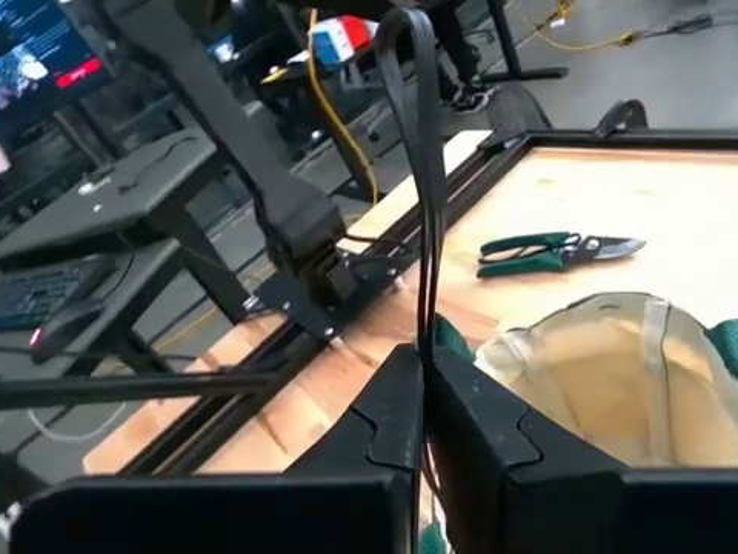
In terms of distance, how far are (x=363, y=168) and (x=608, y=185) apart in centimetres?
228.8

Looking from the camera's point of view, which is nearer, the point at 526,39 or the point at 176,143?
the point at 176,143

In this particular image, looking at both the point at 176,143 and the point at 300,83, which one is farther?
the point at 300,83

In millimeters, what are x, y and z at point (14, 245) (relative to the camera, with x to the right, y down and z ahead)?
(-839, -75, 1187)

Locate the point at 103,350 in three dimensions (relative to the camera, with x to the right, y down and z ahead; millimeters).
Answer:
(-430, 119, 812)

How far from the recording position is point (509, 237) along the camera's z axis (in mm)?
566

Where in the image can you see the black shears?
[418, 171]

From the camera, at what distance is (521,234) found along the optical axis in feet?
1.928

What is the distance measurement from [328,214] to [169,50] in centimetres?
21.8

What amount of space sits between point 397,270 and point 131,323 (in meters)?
0.527

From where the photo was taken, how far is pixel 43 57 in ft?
3.191

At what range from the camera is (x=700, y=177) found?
1.700ft

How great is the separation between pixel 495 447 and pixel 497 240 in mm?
532

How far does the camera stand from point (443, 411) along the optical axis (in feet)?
0.277

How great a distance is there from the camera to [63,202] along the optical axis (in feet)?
4.241

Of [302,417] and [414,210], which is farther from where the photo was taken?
[414,210]

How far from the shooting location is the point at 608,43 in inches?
125.79

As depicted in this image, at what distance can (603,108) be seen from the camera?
8.584ft
